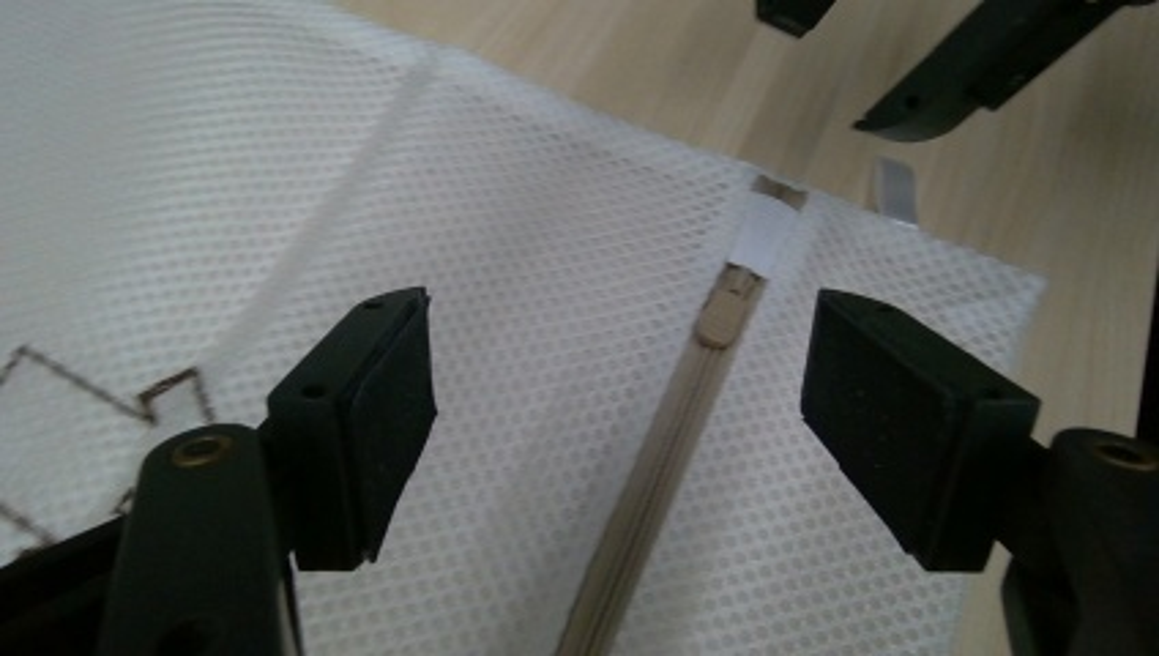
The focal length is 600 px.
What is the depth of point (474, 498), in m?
0.14
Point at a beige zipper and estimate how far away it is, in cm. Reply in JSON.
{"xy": [706, 362], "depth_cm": 16.0}
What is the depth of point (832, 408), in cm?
9.5
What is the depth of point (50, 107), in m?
0.17
